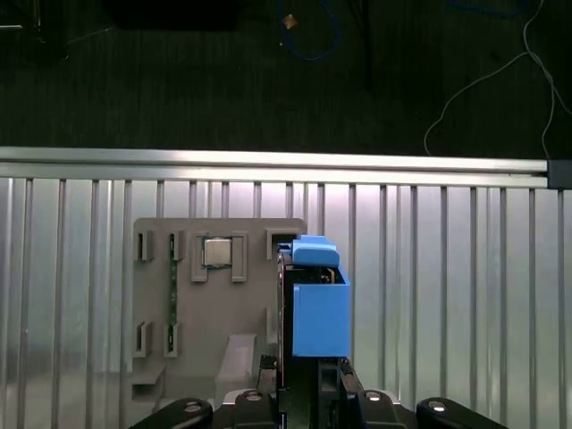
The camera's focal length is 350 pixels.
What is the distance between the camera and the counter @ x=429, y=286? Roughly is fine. 0.4 meters
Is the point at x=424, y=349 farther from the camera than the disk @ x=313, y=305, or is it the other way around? The point at x=424, y=349
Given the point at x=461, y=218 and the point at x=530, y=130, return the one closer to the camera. The point at x=461, y=218
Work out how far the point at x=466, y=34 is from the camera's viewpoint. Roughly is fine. 1.3 meters
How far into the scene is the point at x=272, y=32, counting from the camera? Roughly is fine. 1.2 meters
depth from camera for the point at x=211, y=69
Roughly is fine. 1.2 meters
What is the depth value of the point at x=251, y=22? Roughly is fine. 1.2 meters
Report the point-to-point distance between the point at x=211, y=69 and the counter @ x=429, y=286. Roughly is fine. 1.1 meters
